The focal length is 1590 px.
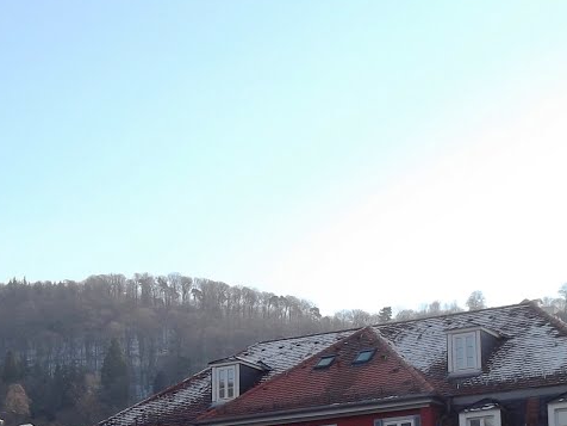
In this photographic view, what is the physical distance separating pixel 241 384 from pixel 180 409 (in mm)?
2123

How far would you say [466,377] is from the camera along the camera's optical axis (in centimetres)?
3884

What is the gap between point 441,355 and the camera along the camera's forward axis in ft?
133

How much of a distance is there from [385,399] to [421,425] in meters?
1.07

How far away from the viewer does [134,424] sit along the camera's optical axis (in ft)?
144

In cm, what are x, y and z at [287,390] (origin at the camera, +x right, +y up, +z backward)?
(11, -455, -4072)

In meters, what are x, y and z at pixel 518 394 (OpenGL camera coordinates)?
(5.54, -4.26, -37.22)

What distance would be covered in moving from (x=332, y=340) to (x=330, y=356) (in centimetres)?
243

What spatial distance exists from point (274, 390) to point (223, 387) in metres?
2.43

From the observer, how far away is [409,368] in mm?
39218

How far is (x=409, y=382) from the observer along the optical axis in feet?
126

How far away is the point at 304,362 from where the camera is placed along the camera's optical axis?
42167 millimetres

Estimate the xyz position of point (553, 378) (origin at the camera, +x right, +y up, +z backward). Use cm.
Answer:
(628, -385, -3677)

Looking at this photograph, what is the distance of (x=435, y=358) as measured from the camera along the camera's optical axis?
4047 cm

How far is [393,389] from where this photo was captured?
38.5 metres

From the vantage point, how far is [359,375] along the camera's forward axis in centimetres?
4010

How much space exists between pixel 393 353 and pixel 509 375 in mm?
3591
